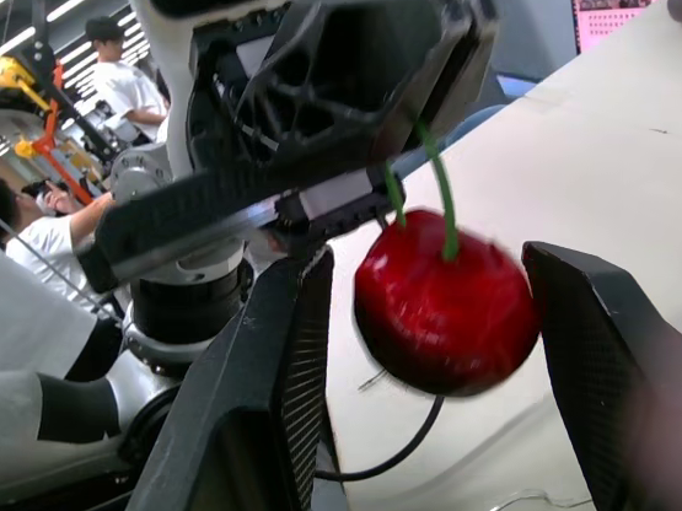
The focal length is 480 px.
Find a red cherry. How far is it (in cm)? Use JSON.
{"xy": [450, 327], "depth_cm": 8.2}
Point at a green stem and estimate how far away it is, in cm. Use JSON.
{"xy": [452, 238], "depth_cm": 8.4}
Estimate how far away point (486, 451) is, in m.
0.29
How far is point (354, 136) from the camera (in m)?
0.08
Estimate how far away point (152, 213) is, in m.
0.10
